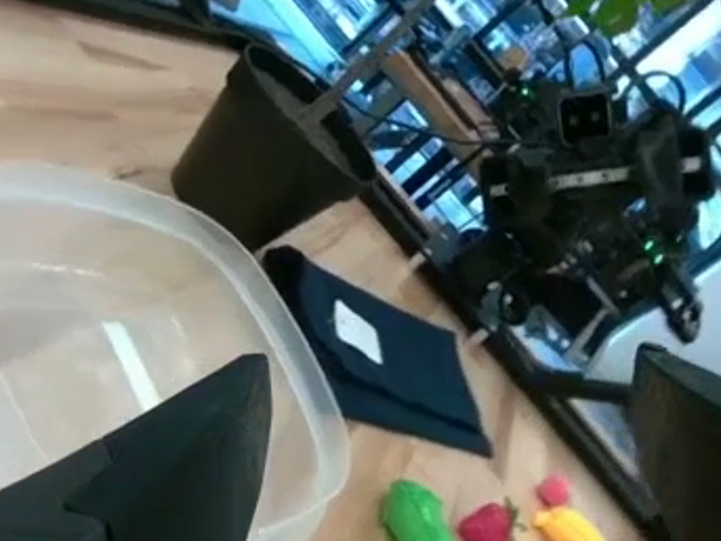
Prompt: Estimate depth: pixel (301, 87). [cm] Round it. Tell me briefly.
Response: I'd estimate 50 centimetres.

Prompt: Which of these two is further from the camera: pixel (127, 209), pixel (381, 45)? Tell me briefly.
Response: Pixel (381, 45) sits farther back.

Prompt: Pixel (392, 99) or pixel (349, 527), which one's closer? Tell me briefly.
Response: Pixel (349, 527), by the look of it.

